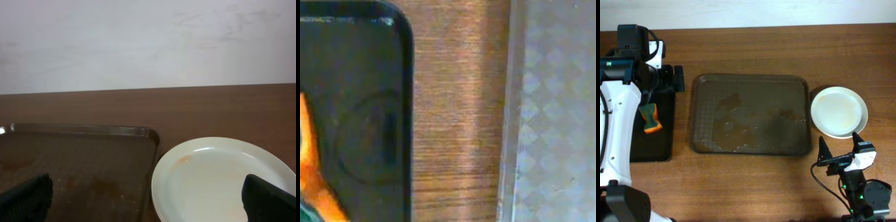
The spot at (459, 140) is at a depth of 31.6 centimeters.
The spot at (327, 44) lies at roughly 30.8 centimeters from the camera.
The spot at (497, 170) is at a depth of 31.6 centimeters.
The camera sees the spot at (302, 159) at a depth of 28.9 centimeters.
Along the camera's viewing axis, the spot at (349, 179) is 31.3 centimeters out.
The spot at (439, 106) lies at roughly 31.4 centimeters from the camera.
